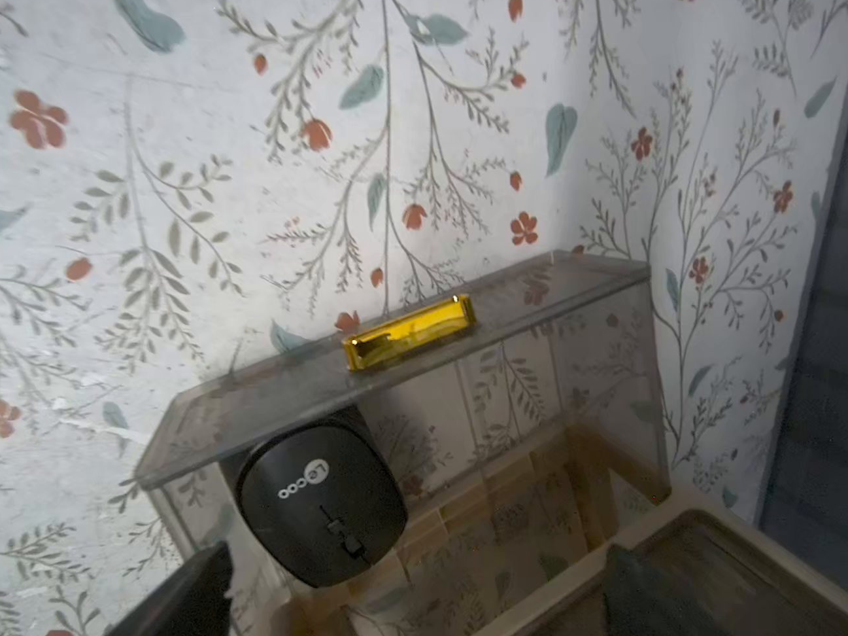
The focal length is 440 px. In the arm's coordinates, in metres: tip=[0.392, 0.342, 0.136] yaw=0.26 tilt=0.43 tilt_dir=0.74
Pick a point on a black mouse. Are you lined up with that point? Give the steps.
Black mouse: at (322, 506)
Spot straight below the gripper: (326, 368)
Gap right in the image ≈ -0.011 m
Gap up in the image ≈ -0.037 m
Image right, in the arm's axes = (cos(yaw), sin(yaw)) = (cos(0.26), sin(0.26)) = (0.966, 0.257)
Image up, in the arm's axes = (-sin(yaw), cos(yaw)) = (-0.257, 0.966)
Move = gap right × image right + gap up × image up = -0.011 × (0.966, 0.257) + (-0.037) × (-0.257, 0.966) = (-0.001, -0.039) m
New position = tip + move = (0.392, 0.342) + (-0.001, -0.039) = (0.391, 0.303) m
Length of the move = √((-0.001)² + (-0.039)²) = 0.039 m
Lined up (within 0.02 m)? 0.039 ≥ 0.02, so no
